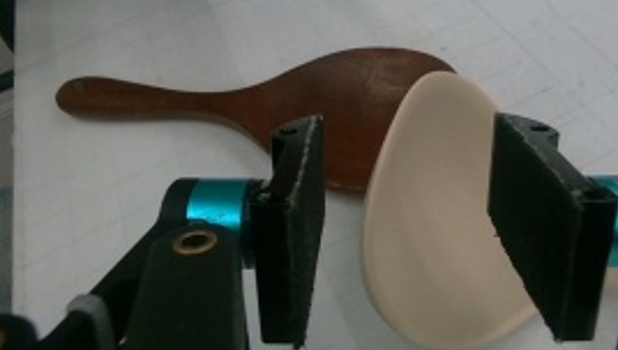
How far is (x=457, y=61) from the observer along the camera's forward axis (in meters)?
0.229

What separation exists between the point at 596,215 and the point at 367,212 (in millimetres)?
71

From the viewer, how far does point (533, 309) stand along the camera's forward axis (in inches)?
6.30

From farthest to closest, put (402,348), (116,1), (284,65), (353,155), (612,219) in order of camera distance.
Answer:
(116,1) → (284,65) → (353,155) → (402,348) → (612,219)

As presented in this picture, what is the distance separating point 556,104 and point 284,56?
0.135 metres

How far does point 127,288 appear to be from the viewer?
7.4 cm

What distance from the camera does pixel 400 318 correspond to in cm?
13.3

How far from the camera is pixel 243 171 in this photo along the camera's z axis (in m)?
0.228

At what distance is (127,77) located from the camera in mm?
286

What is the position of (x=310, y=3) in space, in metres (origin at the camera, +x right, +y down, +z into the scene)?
(0.001, -0.098, 0.280)

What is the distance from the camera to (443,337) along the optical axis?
0.142 metres

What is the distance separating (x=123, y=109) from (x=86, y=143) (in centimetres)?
2.8

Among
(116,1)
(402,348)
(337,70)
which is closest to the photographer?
(402,348)

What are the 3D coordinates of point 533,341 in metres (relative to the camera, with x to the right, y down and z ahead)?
(0.072, 0.054, 0.159)

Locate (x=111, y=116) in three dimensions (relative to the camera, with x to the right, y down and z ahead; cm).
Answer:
(-10.2, -3.1, 27.0)

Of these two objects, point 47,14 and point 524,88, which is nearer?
point 524,88

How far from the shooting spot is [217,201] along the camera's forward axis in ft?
0.266

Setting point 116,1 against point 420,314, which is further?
point 116,1

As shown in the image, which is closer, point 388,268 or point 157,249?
point 157,249

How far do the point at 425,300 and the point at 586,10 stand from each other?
17.2cm

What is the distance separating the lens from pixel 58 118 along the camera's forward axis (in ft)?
0.922

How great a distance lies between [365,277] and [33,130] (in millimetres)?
227

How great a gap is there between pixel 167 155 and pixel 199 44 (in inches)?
2.97
